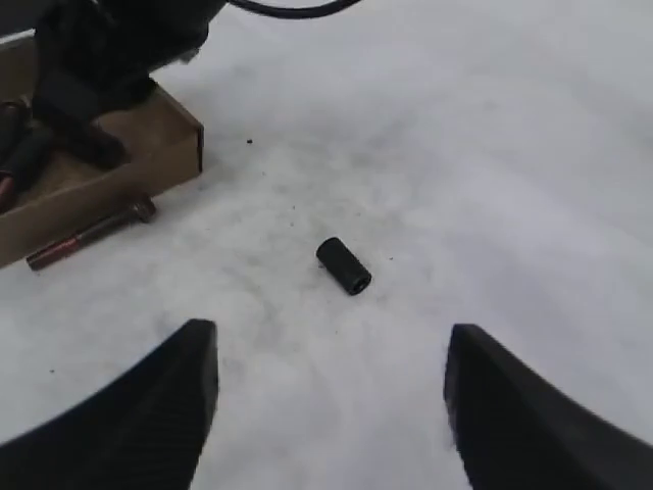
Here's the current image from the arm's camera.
the sleeve seen at (x=344, y=265) to the surface at (x=335, y=308) straight line: 1.0in
farthest of the surface at (x=278, y=168) and the sleeve seen at (x=344, y=265): the surface at (x=278, y=168)
real distance the surface at (x=431, y=327) to the surface at (x=251, y=380): 4.2in
the surface at (x=251, y=380) observed depth: 10.2in
front-most of the surface at (x=431, y=327), the surface at (x=195, y=410): the surface at (x=195, y=410)
farther target (the surface at (x=335, y=308), the surface at (x=461, y=332)): the surface at (x=335, y=308)
the surface at (x=115, y=470) depth (from camera): 2.6in
